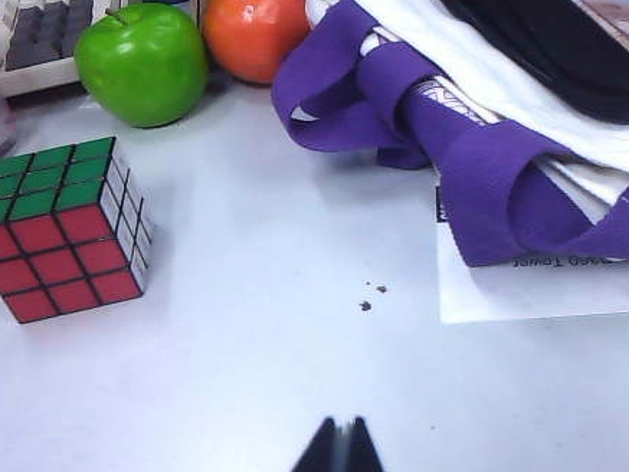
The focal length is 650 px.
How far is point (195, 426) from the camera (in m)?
0.250
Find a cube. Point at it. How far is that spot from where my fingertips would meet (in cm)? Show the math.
Where the fingertips would meet: at (342, 429), depth ≈ 9.6 cm
Cube: at (58, 226), depth ≈ 28.1 cm
Forward = object depth − fingertip depth = 28.1 − 9.6 = 18.5 cm
Right of the fingertips ≈ -13.9 cm
Down from the fingertips ≈ -1.5 cm
Straight-line distance = √(forward² + right² + down²) = √(18.5² + (-13.9)² + (-1.5)²) = 23.2 cm
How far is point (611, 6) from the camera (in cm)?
37.1
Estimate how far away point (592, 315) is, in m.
0.273
